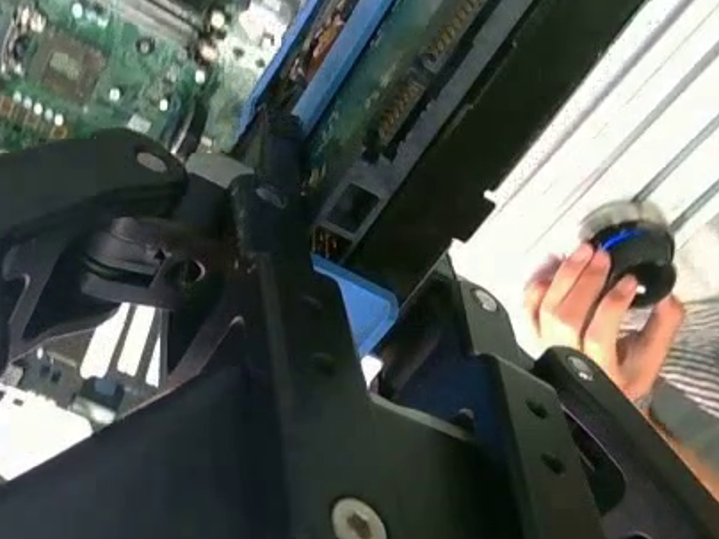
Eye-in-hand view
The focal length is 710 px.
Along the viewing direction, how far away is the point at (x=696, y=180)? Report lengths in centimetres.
52.0 centimetres
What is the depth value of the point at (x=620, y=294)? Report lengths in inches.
19.4 inches
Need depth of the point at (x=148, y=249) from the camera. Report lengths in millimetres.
107 millimetres
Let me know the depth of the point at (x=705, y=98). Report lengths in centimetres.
48.3 centimetres
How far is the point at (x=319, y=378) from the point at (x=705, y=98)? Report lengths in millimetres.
483 millimetres
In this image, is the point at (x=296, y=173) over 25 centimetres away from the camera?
no
